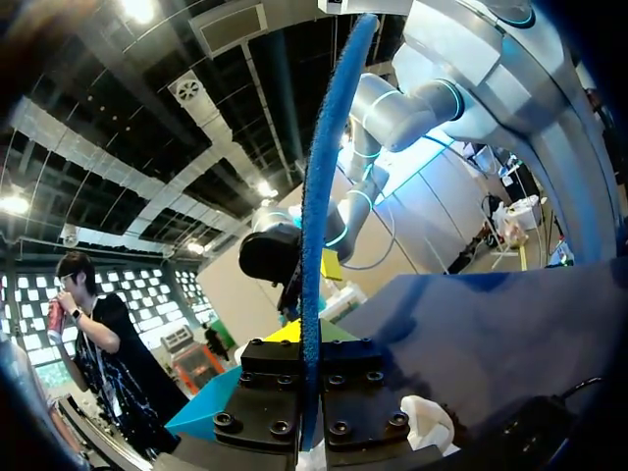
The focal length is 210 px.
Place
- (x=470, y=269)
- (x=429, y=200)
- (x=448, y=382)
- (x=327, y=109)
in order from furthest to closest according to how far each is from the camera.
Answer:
(x=429, y=200) > (x=470, y=269) > (x=448, y=382) > (x=327, y=109)

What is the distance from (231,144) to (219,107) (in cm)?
123.7

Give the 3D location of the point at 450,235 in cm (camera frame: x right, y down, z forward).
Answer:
(168.4, -6.7, 212.0)

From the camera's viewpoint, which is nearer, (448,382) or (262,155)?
(448,382)

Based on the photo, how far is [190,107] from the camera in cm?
364.8

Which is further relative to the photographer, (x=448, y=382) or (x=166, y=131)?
(x=166, y=131)

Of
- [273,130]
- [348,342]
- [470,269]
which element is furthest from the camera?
[273,130]

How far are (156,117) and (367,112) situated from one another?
5812mm

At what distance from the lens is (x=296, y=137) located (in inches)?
235.25

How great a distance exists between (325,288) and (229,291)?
1234mm

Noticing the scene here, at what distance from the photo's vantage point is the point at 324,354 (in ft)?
0.247

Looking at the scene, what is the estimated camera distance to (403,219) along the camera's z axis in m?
2.149

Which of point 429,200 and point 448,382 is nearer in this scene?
point 448,382

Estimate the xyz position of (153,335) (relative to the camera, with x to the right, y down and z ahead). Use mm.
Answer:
(-5667, 3378, 5213)

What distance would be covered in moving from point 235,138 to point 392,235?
18.022 ft

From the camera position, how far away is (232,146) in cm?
528.8

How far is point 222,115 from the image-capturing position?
4.472 meters

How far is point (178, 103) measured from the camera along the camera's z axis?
3.518 m

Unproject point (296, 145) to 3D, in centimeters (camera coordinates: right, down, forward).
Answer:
(-50.8, -311.4, 631.3)

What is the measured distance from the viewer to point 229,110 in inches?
175.26

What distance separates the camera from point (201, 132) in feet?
15.502

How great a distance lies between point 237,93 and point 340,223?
5.611 meters

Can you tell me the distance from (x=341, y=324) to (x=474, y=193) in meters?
2.599
